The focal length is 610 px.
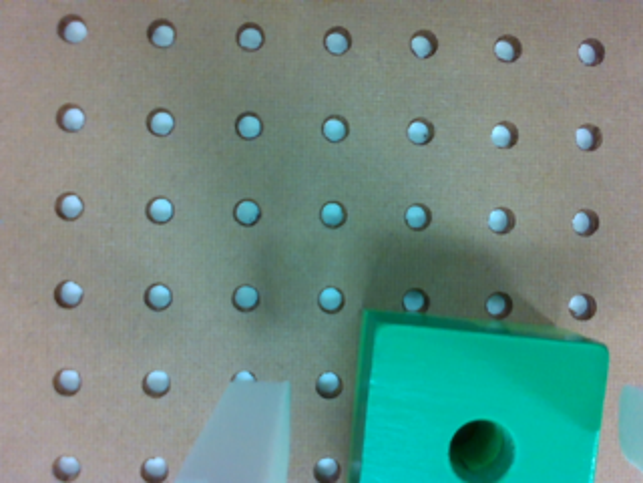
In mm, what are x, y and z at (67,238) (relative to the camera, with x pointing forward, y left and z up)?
(178, 73, 1)

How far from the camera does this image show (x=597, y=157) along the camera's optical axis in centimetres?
18.6

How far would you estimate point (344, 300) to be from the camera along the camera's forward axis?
183 millimetres

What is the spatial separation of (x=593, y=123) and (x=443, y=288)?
2.62 inches

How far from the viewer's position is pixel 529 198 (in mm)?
185

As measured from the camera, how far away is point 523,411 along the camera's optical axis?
15.5 centimetres

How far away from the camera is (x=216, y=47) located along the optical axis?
17.9cm

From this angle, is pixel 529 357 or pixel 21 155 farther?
pixel 21 155

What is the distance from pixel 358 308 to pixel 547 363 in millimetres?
54

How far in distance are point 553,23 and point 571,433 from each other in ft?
0.38

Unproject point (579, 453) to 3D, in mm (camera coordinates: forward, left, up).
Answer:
(156, -65, -54)

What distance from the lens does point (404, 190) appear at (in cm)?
18.3

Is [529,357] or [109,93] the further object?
[109,93]

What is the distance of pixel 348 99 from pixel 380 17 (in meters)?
0.03

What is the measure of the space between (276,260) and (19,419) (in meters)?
0.09

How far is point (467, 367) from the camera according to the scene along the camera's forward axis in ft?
0.51

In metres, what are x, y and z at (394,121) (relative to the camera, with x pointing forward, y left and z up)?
(0.182, -0.021, 0.035)

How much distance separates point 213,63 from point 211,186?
3.5cm

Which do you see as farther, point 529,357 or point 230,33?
point 230,33

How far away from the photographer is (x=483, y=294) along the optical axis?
0.607 feet

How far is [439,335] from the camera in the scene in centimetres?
15.3
